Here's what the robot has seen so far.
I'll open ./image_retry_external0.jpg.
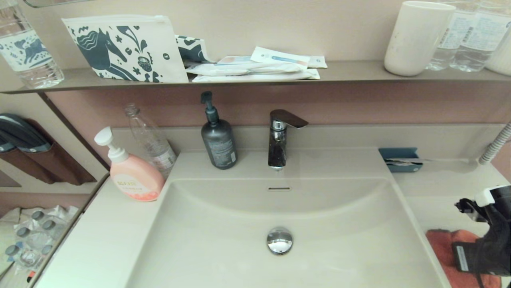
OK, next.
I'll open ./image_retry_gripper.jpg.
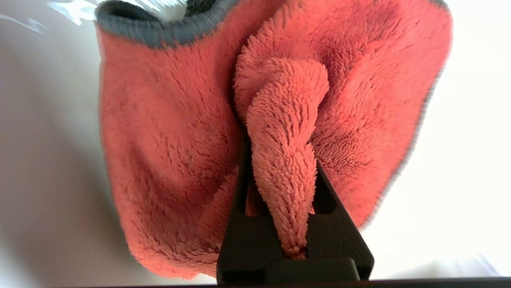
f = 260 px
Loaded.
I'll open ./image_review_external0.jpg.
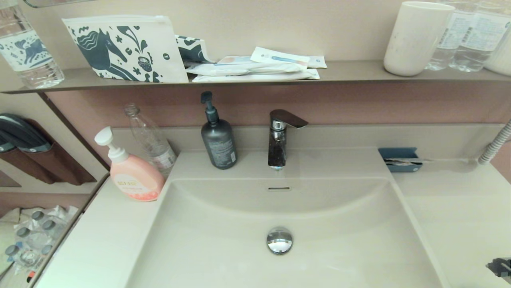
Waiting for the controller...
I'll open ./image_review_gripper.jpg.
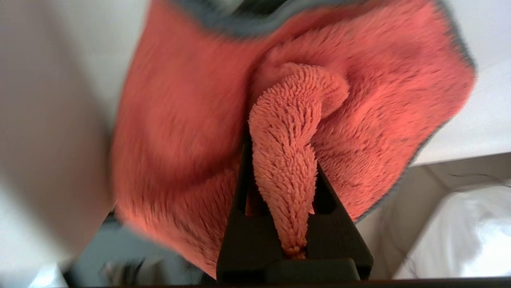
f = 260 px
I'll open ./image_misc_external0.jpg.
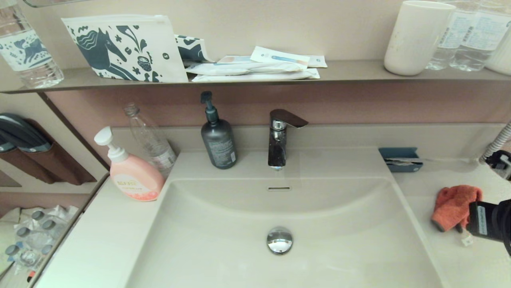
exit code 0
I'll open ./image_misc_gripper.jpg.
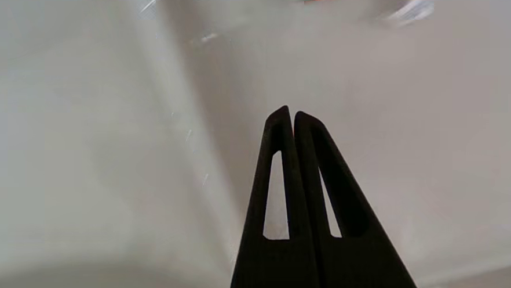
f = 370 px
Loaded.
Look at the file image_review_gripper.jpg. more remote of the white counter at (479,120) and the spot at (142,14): white counter at (479,120)
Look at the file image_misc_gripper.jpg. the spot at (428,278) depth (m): 0.27
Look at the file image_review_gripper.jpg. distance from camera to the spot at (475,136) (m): 0.15
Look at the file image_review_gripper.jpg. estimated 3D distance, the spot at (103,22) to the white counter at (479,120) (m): 0.20
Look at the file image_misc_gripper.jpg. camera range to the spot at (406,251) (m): 0.27
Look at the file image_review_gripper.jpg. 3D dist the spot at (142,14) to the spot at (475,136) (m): 0.19
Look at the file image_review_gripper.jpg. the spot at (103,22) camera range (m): 0.11
